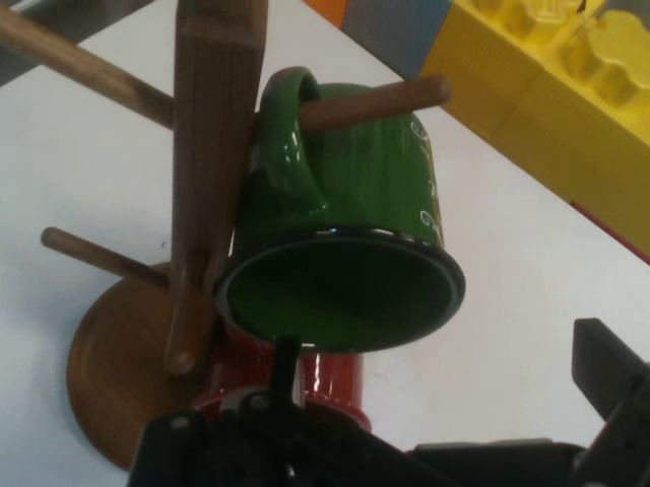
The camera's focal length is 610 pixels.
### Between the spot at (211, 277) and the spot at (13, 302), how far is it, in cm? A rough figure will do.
It's about 25cm.

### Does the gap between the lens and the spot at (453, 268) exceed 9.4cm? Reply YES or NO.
YES

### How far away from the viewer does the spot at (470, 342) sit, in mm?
478mm from the camera.

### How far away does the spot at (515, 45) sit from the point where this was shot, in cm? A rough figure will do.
Estimated at 87cm.

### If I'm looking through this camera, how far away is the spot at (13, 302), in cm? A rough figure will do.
About 42cm from the camera.

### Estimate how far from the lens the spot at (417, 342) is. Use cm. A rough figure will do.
47cm or so.

